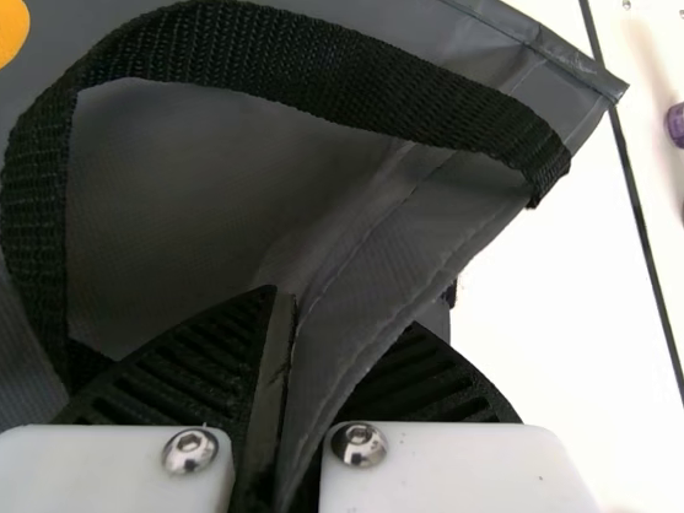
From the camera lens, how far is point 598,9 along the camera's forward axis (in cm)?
54.0

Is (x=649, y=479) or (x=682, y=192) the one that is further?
(x=682, y=192)

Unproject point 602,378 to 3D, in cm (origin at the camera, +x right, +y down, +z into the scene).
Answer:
(25.0, 11.8, 45.9)

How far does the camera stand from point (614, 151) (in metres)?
0.519

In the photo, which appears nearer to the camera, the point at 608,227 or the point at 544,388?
the point at 544,388

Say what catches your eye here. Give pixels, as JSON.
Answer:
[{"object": "bag", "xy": [376, 247]}]

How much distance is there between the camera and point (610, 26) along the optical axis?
1.797 feet

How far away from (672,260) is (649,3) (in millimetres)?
325

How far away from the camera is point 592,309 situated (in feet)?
1.528

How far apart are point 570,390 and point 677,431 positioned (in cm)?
17.6

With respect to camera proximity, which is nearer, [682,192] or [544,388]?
[544,388]

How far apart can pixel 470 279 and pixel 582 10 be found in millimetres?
355

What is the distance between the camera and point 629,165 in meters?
0.528

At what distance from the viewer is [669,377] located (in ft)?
1.686

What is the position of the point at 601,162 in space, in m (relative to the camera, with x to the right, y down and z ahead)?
(0.273, -0.099, 0.504)

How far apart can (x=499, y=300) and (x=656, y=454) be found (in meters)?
0.260

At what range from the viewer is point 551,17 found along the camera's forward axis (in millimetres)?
496

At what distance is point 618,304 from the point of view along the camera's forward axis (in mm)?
486
